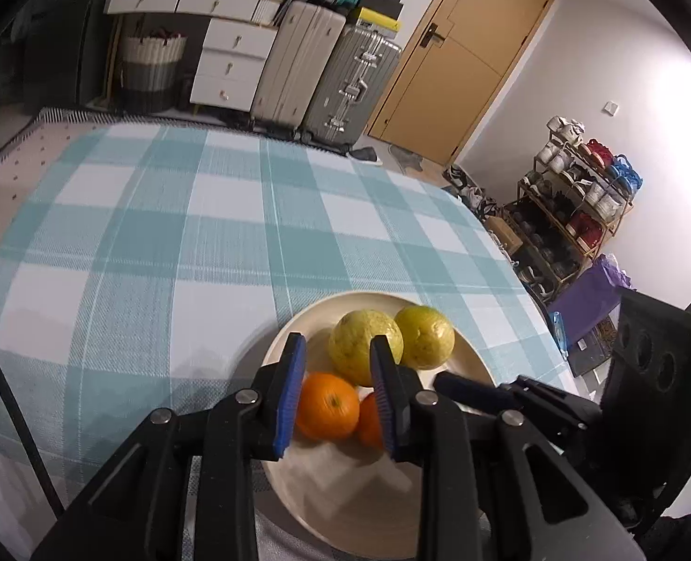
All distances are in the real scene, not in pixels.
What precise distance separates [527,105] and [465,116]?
23.39 inches

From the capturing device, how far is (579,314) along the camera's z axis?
1180mm

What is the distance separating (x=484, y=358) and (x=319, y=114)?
1514 millimetres

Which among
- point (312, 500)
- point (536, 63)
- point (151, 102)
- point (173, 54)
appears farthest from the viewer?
point (536, 63)

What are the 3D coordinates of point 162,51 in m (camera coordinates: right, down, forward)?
(-0.884, -1.098, 0.839)

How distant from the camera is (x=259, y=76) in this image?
114.8 cm

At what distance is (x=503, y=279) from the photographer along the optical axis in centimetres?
41.3

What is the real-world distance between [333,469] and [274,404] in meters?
0.103

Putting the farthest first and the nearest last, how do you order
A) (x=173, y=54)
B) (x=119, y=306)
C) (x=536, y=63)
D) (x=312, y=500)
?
(x=536, y=63), (x=173, y=54), (x=119, y=306), (x=312, y=500)

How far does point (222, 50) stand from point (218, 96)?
261 millimetres

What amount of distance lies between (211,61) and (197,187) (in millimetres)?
1335

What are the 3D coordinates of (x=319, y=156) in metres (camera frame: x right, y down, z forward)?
(-0.038, -0.187, 0.406)

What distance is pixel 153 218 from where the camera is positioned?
8.13 inches

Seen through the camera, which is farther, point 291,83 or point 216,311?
point 291,83

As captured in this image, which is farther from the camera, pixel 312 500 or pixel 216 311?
pixel 216 311

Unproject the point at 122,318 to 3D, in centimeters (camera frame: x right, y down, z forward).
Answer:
(-14.6, 2.7, 14.7)

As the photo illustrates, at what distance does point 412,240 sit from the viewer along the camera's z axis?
14.05 inches

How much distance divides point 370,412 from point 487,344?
19.7cm

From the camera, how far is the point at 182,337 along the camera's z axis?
0.162 m

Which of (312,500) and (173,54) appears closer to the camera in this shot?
(312,500)

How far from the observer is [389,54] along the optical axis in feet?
3.772

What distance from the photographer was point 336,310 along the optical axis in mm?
206

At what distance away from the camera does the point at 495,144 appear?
205.2 cm
